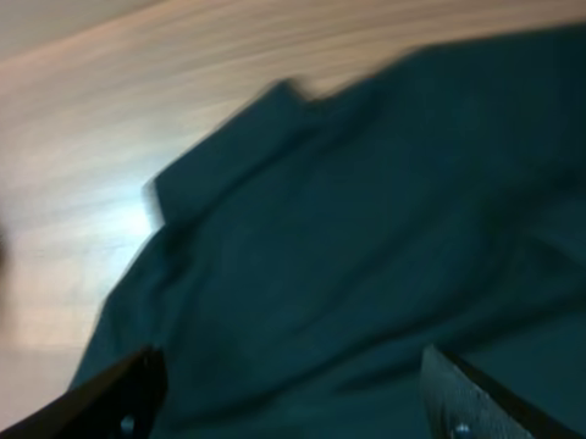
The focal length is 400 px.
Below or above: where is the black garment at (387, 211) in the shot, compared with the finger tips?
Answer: The black garment at (387, 211) appears above the finger tips in the shot.
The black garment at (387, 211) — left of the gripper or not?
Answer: nope
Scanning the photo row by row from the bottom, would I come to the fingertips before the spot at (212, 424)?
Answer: Nope.
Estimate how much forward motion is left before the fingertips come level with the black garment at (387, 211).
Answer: Along the tool axis, the black garment at (387, 211) sits beyond the tool tip by 221 mm.
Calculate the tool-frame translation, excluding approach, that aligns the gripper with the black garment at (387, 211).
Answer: To line the gripper up with the black garment at (387, 211) in its own frame, it should move 75 mm to the right and 57 mm down.
